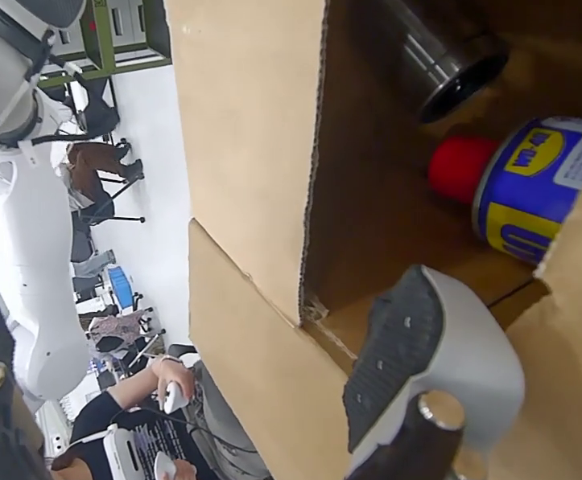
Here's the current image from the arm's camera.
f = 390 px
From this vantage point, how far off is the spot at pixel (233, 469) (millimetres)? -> ~947 mm
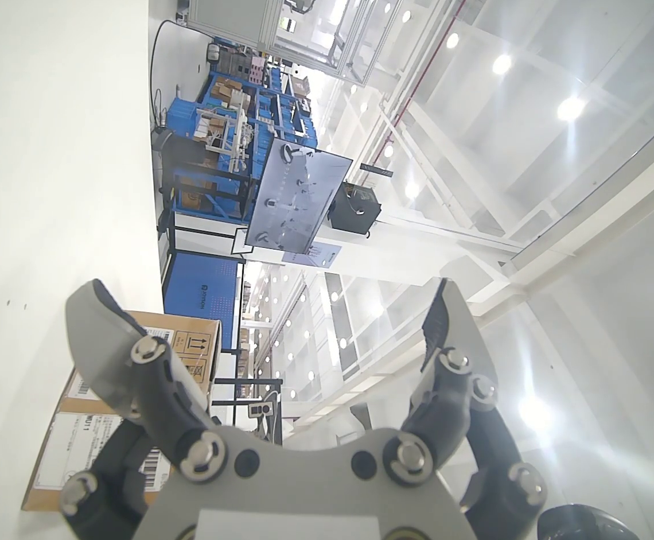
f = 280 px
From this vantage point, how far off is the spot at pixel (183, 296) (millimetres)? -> ~3519 mm
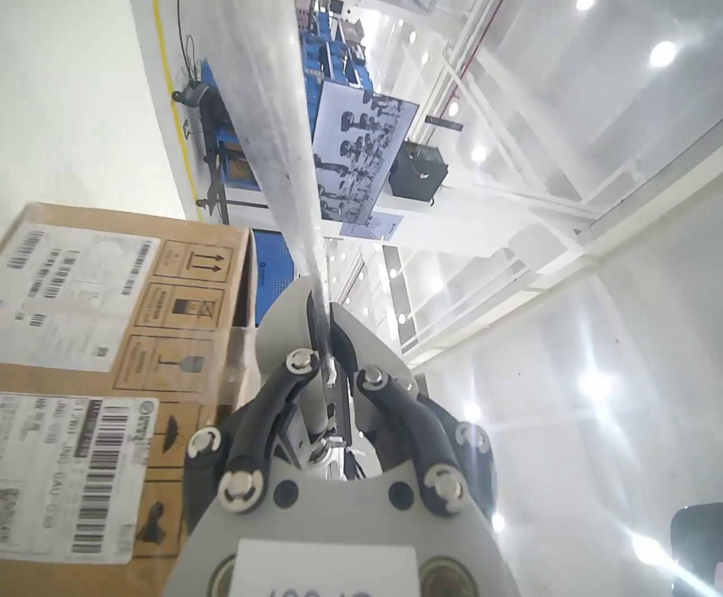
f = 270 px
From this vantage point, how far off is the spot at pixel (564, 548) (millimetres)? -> ~3046 mm
